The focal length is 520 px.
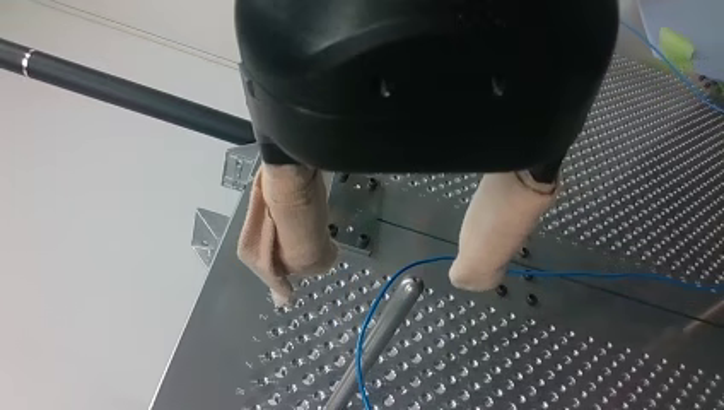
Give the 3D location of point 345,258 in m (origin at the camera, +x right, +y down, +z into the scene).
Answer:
(-0.020, 0.033, 0.456)

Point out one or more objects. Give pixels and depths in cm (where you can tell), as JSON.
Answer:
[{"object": "blue cable", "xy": [598, 275]}, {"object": "metal post", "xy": [383, 328], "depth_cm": 27.3}]

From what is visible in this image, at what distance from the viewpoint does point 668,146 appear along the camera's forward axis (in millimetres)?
823

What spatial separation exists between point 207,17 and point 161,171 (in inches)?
21.64

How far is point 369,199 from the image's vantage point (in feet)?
1.680

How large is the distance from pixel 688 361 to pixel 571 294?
0.128 m

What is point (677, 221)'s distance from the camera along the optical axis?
0.676 meters

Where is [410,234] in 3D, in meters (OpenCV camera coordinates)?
(0.041, 0.013, 0.502)

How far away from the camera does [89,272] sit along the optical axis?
3.842 feet

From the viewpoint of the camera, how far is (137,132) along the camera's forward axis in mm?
1498

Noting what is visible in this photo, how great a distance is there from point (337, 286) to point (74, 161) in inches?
47.43

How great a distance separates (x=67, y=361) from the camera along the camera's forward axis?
103.1 cm

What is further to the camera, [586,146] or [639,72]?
[639,72]

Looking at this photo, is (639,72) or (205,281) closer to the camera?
(205,281)

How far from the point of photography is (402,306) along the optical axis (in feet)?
0.840

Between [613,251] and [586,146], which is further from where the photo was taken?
[586,146]

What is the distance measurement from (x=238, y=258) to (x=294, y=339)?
8.3 cm

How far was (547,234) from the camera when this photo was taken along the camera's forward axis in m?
0.570
